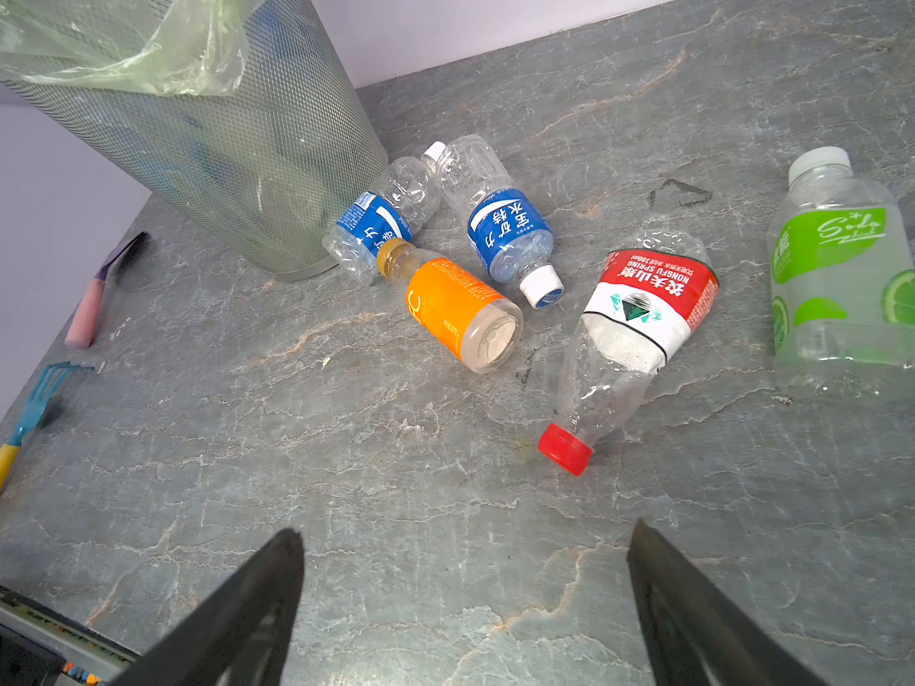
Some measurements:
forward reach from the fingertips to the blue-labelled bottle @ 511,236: 246 mm
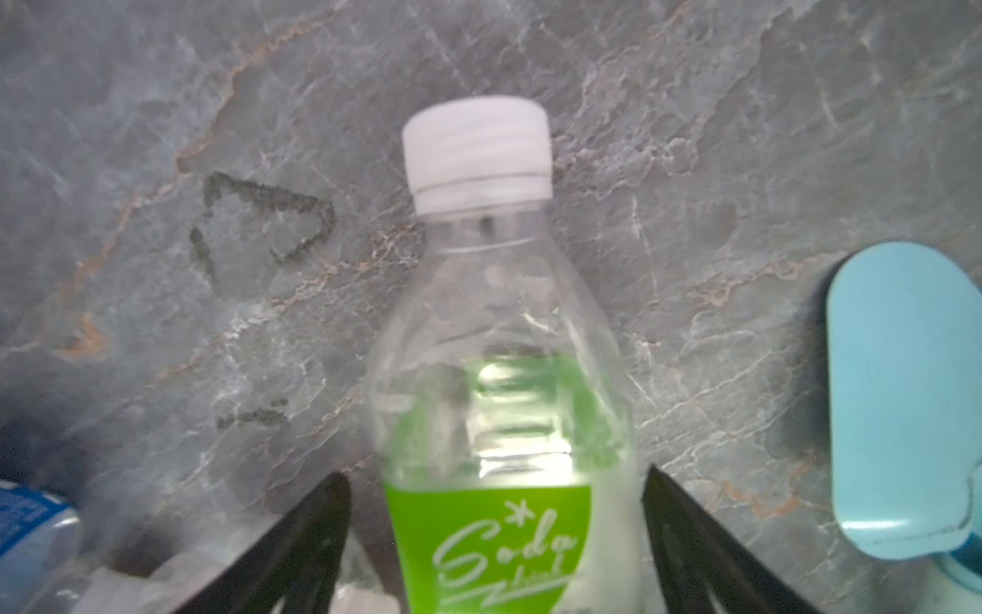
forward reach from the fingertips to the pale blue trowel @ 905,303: 30 mm
